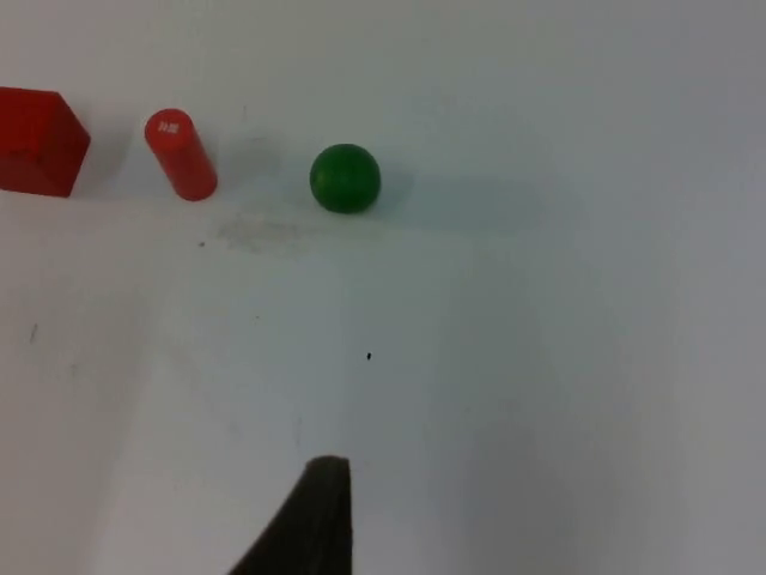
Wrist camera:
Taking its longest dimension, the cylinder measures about 6.3 cm.
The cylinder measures 2.8 cm across.
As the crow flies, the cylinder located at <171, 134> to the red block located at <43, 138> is 8.4 cm.
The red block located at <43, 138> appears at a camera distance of 44.1 cm.
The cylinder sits 42.2 cm from the camera.
